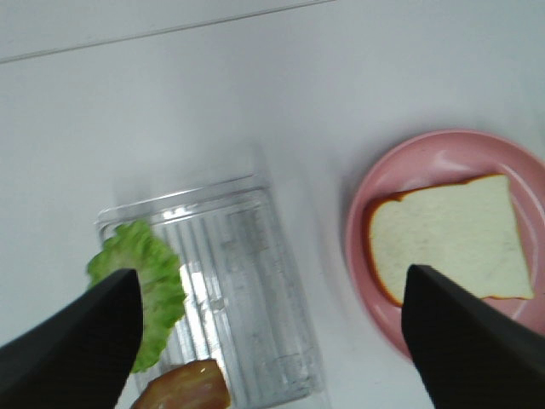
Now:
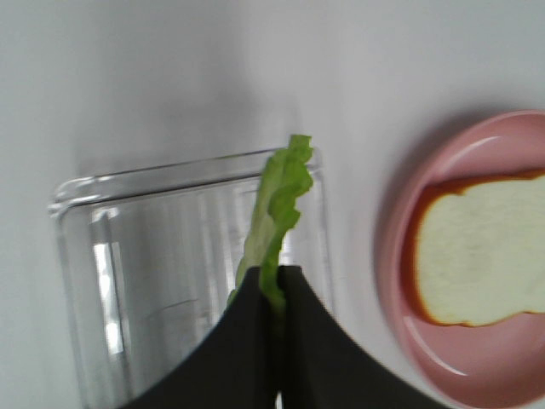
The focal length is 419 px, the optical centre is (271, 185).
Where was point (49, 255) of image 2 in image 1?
hidden
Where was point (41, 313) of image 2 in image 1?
hidden
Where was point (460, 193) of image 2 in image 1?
[399, 199]
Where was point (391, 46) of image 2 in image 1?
[335, 96]
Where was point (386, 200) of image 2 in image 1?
[348, 211]
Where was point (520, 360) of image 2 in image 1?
hidden
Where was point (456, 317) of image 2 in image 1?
hidden
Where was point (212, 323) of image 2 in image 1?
[218, 312]
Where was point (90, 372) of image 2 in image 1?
hidden
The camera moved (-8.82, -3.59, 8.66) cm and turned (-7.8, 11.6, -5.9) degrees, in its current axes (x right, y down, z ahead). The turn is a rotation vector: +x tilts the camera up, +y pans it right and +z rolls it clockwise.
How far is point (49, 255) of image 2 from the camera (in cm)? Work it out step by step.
Same point in image 1: hidden, so can't triangulate
Depth ~ 23.4 cm
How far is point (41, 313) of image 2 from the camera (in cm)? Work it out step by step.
Same point in image 1: hidden, so can't triangulate
Depth ~ 23.4 cm
